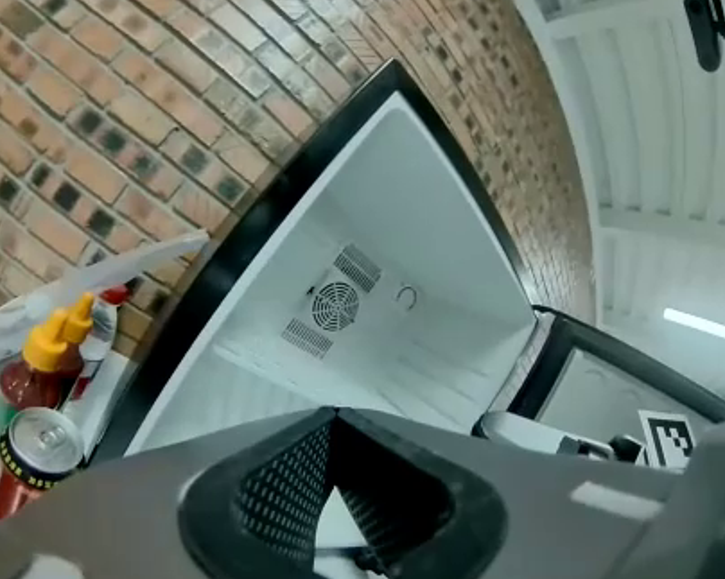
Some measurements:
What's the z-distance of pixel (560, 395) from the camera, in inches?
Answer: ~12.3 inches
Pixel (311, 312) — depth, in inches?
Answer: ~16.4 inches
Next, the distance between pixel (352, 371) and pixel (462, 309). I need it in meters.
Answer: ~0.229 meters
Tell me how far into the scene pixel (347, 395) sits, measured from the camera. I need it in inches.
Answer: ~19.0 inches
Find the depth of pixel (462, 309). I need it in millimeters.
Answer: ~481 millimeters
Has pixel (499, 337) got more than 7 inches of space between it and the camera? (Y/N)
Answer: Y
